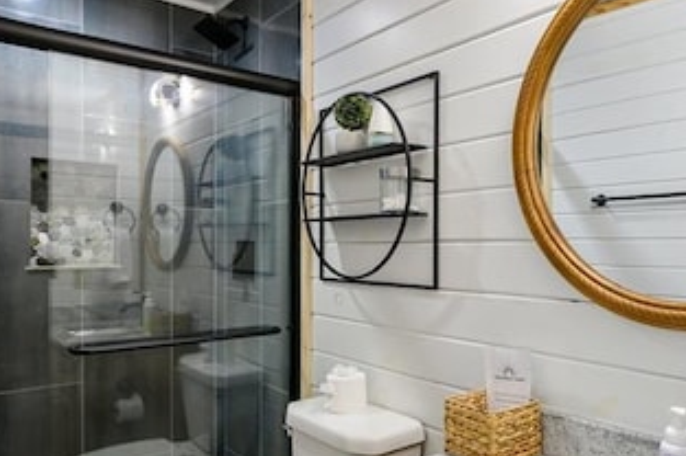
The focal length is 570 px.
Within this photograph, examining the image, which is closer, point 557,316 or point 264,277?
point 557,316

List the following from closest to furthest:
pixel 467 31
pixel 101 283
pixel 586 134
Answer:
pixel 586 134
pixel 467 31
pixel 101 283

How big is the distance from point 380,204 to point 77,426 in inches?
61.0

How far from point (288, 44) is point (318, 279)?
893 millimetres

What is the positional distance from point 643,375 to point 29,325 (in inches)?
84.9

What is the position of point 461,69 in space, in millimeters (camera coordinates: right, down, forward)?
(299, -388, 1400)

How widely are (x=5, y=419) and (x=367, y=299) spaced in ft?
4.93

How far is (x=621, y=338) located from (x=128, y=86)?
1941 millimetres

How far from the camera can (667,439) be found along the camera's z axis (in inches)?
33.2

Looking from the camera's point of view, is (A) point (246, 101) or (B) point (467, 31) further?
(A) point (246, 101)

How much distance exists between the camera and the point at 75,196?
2.28 meters

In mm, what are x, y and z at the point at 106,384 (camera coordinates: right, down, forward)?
(-905, 618, 2345)

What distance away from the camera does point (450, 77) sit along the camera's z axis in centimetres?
143

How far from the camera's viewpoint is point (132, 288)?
2.24 m

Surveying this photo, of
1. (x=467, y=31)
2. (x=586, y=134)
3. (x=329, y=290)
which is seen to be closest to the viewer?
(x=586, y=134)

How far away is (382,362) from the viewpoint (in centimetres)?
164

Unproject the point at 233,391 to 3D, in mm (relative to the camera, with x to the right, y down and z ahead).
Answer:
(-415, 649, 2306)

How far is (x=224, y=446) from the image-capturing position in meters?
2.40

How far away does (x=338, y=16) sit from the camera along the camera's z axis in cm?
190

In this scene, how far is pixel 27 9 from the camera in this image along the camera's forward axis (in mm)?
2391

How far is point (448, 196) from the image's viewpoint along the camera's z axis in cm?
143

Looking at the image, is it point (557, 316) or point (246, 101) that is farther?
point (246, 101)

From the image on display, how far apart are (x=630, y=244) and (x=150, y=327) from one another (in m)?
1.76
